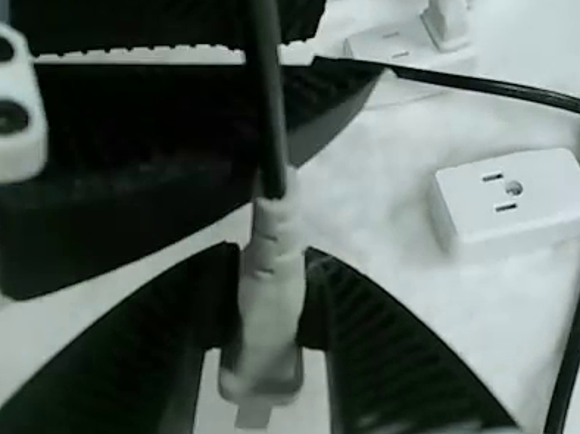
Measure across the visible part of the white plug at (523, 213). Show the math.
True size ~ 3.1 cm
Edge pixels: (510, 155), (531, 249)
Size in the image = sqrt((531 - 510)**2 + (249 - 155)**2) = 96 px
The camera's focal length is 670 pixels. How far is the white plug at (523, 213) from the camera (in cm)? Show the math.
Depth = focal length * true size / size in the image = 670 * 3.1 / 96 = 21.6 cm
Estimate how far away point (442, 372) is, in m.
0.097
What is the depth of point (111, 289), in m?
0.237
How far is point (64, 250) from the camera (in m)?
0.092
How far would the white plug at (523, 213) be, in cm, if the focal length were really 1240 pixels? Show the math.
Depth = focal length * true size / size in the image = 1240 * 3.1 / 96 = 40.0 cm
